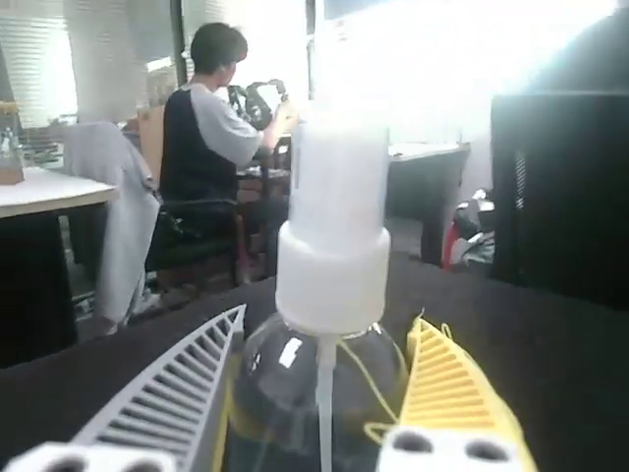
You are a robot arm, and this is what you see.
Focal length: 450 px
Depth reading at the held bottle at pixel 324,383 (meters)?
About 0.099 meters.

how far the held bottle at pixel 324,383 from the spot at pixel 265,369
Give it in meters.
About 0.015 meters.

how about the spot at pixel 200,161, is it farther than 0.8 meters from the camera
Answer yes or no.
Yes.

